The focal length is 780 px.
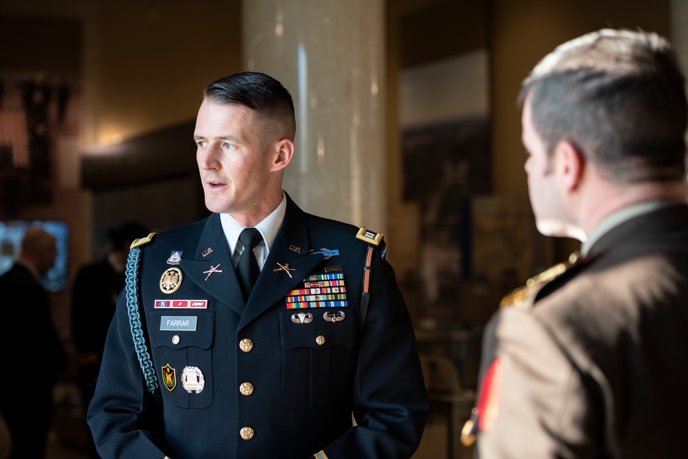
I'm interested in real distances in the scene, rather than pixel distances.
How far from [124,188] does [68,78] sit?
453 centimetres

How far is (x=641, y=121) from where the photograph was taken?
43.5 inches

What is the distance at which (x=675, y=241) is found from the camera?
1111 mm

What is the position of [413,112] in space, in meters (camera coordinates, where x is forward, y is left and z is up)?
(9.98, -0.90, 1.50)

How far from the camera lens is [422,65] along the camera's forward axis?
995 cm

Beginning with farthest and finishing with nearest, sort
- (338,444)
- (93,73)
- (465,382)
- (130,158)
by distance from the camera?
(93,73) > (130,158) > (465,382) > (338,444)

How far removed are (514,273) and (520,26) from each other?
2881mm

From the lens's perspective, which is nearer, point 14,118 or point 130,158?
point 130,158

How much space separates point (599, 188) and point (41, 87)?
12198mm

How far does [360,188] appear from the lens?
3.99 m

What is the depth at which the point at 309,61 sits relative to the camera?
12.7 ft

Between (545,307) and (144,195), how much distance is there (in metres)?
7.06

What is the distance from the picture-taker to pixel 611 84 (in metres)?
1.11

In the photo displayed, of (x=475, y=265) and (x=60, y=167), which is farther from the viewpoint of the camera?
(x=60, y=167)

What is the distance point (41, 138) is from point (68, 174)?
0.67 metres

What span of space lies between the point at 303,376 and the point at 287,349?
3.1 inches

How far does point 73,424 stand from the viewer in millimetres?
7422

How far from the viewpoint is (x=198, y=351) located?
1979 mm

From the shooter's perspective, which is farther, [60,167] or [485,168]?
[60,167]

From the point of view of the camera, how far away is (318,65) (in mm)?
3877

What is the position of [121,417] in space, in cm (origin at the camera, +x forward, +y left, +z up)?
(200, 57, -48)

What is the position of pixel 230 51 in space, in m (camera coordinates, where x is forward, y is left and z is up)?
(10.09, 1.48, 2.31)

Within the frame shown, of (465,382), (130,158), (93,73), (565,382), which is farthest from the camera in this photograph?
(93,73)
